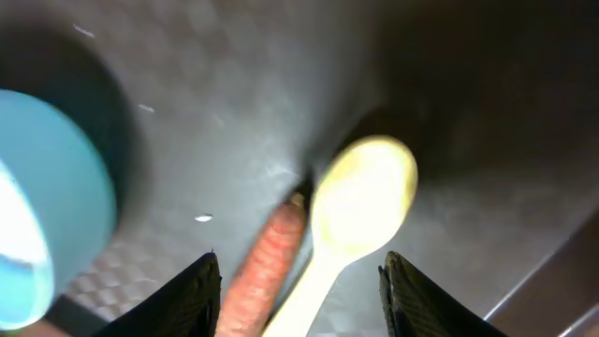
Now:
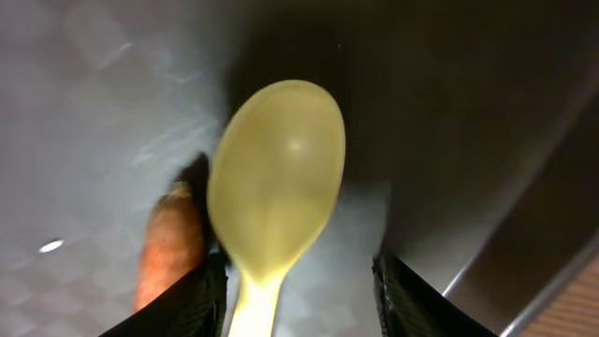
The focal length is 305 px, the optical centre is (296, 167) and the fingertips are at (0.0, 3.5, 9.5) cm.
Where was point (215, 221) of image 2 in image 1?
[313, 223]
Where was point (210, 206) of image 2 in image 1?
[312, 212]
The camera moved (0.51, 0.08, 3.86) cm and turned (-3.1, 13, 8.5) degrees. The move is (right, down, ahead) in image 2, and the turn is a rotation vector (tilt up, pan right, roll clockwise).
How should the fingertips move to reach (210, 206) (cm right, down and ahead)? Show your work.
In image 1: (312, 212)
Lens distortion: small
Corrected for the turn = (312, 212) rotated by (3.1, -13, -8.5) degrees = (248, 198)
Shift in x = 248 − 210 = 38 px
Pixels from centre = 248 − 296 = -48 px
Depth = (focal length × move right − pixels from centre × move ahead) ÷ shift = (305 × 0.51 − (-48) × 3.86) ÷ 38 = (155.55 − (-185.28)) ÷ 38 = 340.83 ÷ 38 = 9.0 cm
Right of the camera = (x − centre x) × depth ÷ focal length = (210 − 296) × 9.0 ÷ 305 = -2.5 cm
Down from the camera = (y − centre y) × depth ÷ focal length = (206 − 167) × 9.0 ÷ 305 = 1.2 cm
From the fingertips = (right, down, depth) − fingertips = (-2.5, 1.2, 9.0) − (0.0, 3.5, 9.5) = (-2.5, -2.3, -0.5) cm
Between the fingers? no
